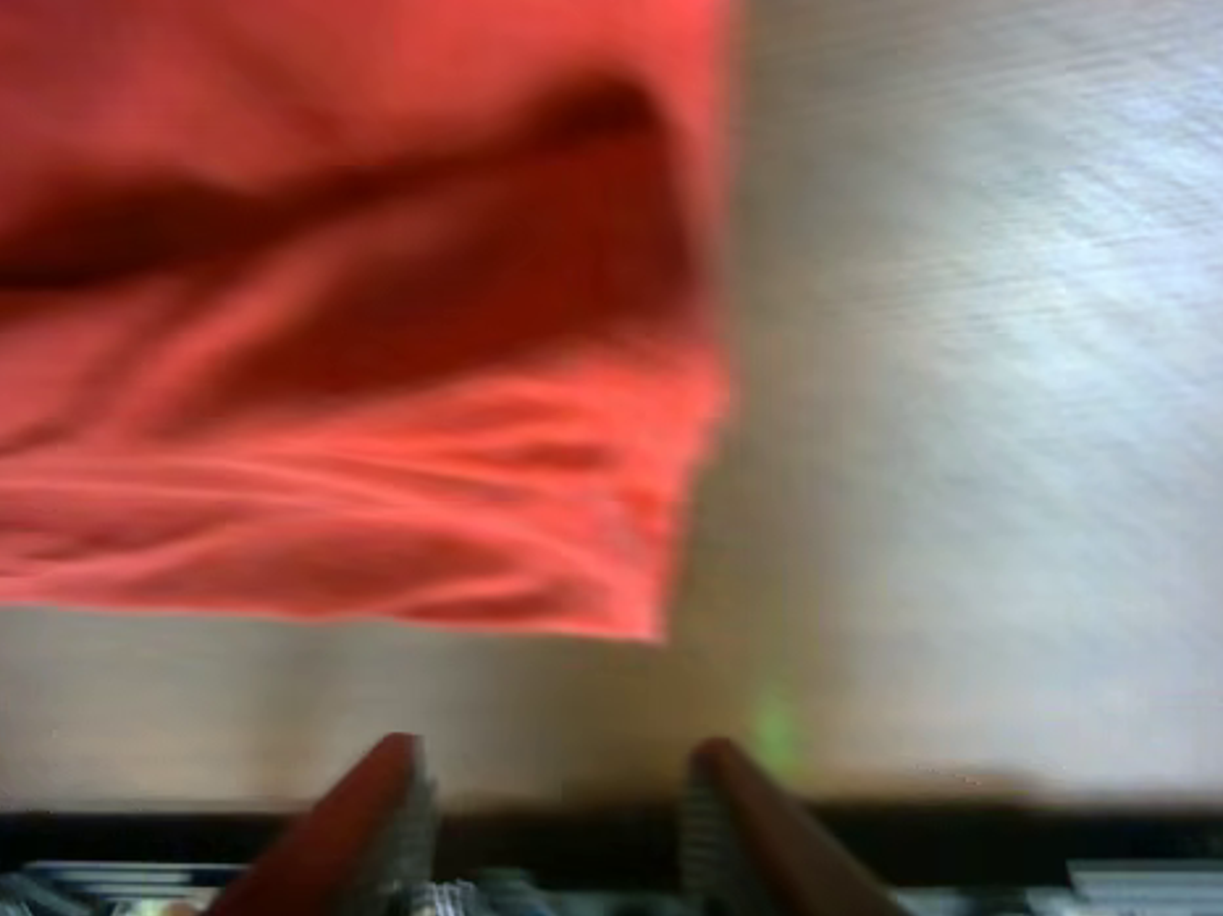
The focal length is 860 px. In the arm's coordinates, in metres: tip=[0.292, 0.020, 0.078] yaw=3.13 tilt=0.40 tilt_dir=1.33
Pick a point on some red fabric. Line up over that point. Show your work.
Red fabric: at (213, 274)
Spot straight below the gripper: (600, 322)
Gap right in the image ≈ -0.072 m
Gap up in the image ≈ 0.003 m
Image right, in the arm's axes = (cos(yaw), sin(yaw)) = (cos(3.13), sin(3.13)) = (-1.000, 0.012)
Image up, in the arm's axes = (-sin(yaw), cos(yaw)) = (-0.012, -1.000)
Move = gap right * image right + gap up * image up = -0.072 * (-1.000, 0.012) + 0.003 * (-0.012, -1.000) = (0.072, -0.004) m
New position = tip + move = (0.292, 0.020) + (0.072, -0.004) = (0.364, 0.016) m
Distance to move = sqrt(0.072^2 + (-0.004)^2) = 0.072 m
Lined up to begin with (within 0.02 m)? 0.072 >= 0.02, so no
